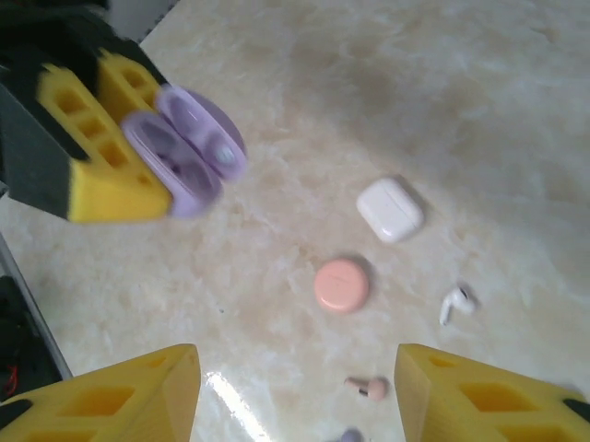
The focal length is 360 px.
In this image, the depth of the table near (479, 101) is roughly 347 mm.
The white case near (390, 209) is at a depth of 320 mm.
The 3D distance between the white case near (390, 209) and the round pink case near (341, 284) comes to 79 mm.
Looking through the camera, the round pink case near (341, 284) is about 313 mm away.
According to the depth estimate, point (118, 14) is 601 mm from the camera.
